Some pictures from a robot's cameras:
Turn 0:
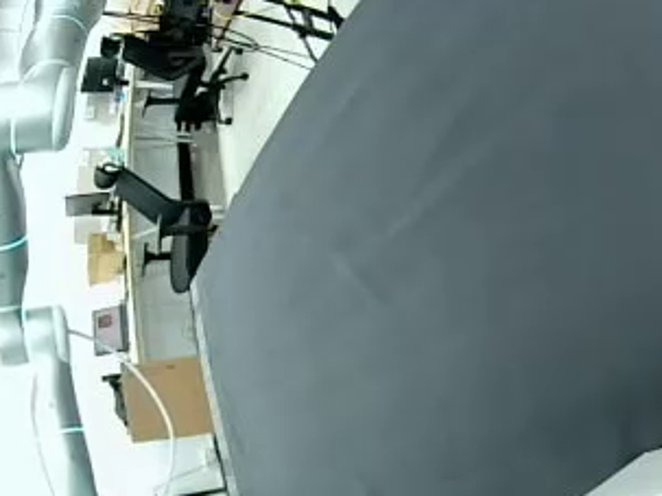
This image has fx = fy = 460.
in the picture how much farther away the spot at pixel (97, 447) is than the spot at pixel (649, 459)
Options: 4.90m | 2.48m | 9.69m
2.48m
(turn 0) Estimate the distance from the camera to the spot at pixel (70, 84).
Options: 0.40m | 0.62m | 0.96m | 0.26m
0.62m
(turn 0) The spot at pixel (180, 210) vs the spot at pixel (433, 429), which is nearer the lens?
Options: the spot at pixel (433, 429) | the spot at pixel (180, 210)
the spot at pixel (433, 429)
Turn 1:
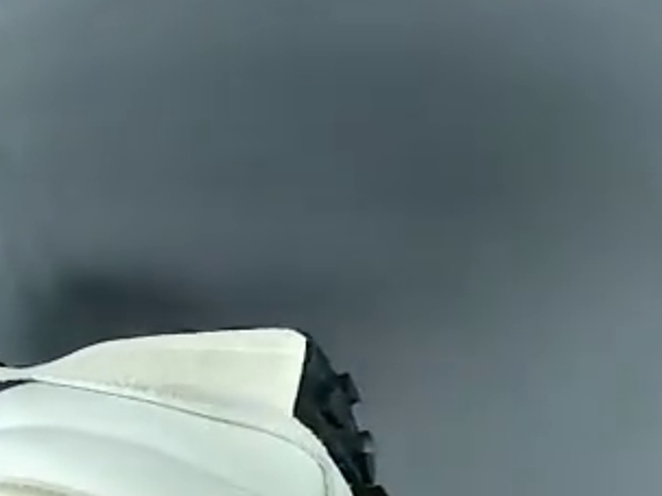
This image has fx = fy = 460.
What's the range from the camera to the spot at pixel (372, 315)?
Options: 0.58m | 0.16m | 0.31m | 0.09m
0.31m
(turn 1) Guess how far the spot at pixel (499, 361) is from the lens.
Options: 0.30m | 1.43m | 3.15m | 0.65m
0.30m
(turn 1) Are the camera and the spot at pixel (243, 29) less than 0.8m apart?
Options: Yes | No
Yes
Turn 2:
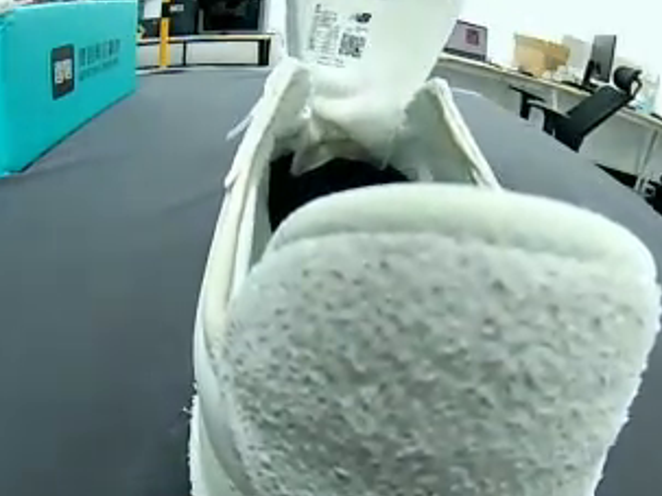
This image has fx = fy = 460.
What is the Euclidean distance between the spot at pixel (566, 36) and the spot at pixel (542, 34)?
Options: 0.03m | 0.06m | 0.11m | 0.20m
0.20m
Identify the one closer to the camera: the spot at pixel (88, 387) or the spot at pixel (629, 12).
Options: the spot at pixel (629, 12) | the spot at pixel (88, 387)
the spot at pixel (88, 387)
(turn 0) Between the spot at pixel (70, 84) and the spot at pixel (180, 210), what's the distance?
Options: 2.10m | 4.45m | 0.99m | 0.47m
2.10m
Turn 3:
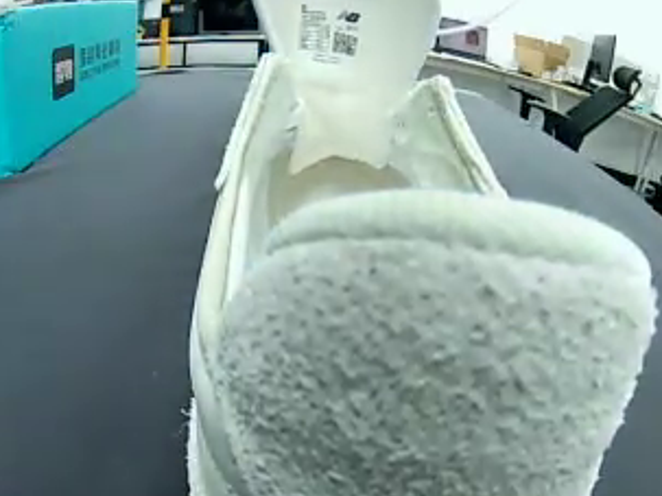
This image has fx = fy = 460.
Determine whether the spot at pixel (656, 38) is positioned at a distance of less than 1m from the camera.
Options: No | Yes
No
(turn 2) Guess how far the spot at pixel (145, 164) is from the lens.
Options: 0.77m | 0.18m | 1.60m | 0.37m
0.37m
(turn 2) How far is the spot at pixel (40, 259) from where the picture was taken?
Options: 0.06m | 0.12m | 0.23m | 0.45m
0.23m
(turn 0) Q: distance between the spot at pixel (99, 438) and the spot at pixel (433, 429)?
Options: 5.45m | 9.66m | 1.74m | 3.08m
3.08m
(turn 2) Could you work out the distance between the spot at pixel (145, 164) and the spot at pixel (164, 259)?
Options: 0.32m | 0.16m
0.16m
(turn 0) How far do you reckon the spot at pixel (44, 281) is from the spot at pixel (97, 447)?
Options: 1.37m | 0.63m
1.37m
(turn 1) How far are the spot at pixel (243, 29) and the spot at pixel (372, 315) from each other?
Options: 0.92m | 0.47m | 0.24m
0.24m
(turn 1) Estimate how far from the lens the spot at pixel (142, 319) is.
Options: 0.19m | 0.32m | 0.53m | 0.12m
0.32m
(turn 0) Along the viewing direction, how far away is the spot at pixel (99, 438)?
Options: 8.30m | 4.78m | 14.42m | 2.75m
2.75m
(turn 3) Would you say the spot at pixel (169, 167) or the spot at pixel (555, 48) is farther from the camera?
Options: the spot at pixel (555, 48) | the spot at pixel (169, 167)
the spot at pixel (555, 48)
